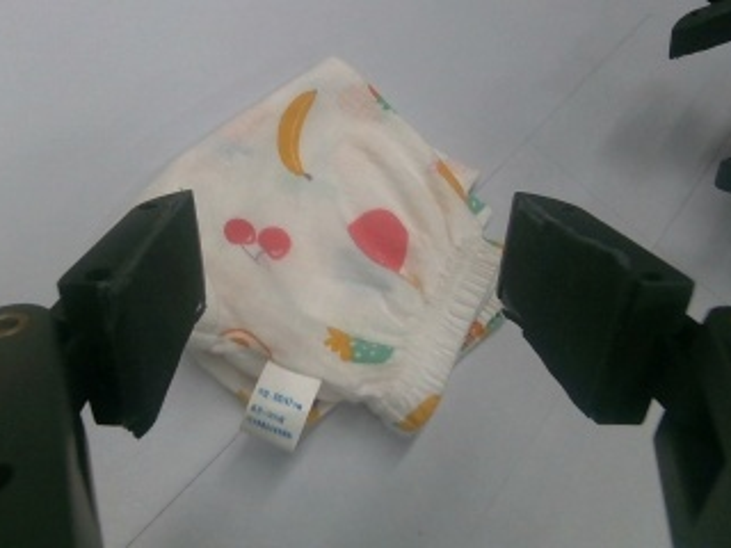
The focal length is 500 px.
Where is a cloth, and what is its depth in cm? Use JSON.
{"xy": [352, 259], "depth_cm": 21.3}
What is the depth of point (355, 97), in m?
0.252
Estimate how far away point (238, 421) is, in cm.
19.2
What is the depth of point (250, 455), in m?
0.188
